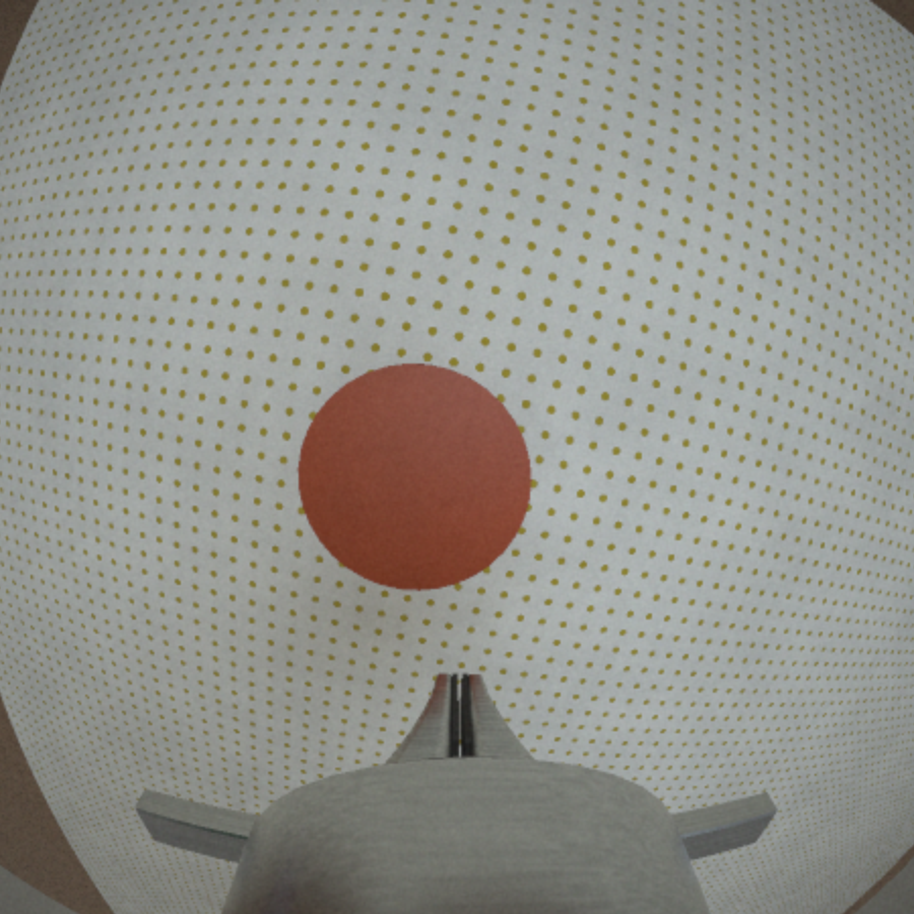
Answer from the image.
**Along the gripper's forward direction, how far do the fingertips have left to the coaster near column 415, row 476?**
3.0in

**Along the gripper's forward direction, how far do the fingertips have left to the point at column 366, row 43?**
3.3in

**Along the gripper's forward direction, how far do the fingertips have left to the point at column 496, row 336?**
3.2in

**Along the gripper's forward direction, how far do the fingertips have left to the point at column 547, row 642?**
3.1in

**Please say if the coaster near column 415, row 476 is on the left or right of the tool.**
left

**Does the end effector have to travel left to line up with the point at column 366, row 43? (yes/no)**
yes

